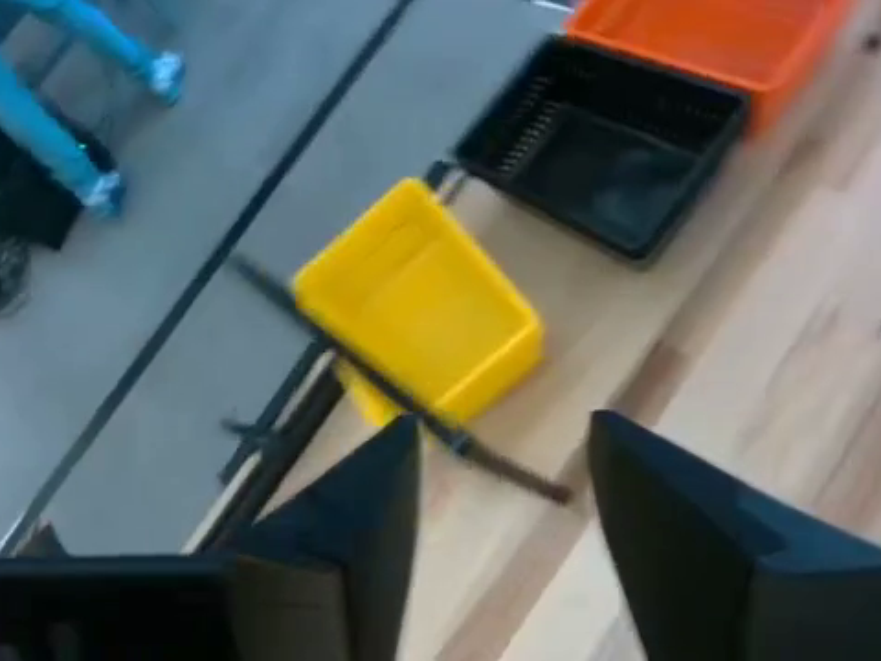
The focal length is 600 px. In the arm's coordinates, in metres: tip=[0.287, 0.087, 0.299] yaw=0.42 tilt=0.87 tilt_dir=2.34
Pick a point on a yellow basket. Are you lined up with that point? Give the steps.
Yellow basket: pixel (426, 314)
Going straight down, the gripper lands at: (651, 569)
Error right in the image ≈ -0.129 m
Error up in the image ≈ 0.175 m
Image right, in the arm's axes = (cos(yaw), sin(yaw)) = (cos(0.42), sin(0.42)) = (0.913, 0.408)
Image up, in the arm's axes = (-sin(yaw), cos(yaw)) = (-0.408, 0.913)
Move = error right × image right + error up × image up = -0.129 × (0.913, 0.408) + 0.175 × (-0.408, 0.913) = (-0.189, 0.107) m
Goal = tip + move = (0.287, 0.087) + (-0.189, 0.107) = (0.098, 0.194) m
Length of the move = √((-0.189)² + 0.107²) = 0.217 m
Lined up (within 0.02 m)? 0.217 ≥ 0.02, so no
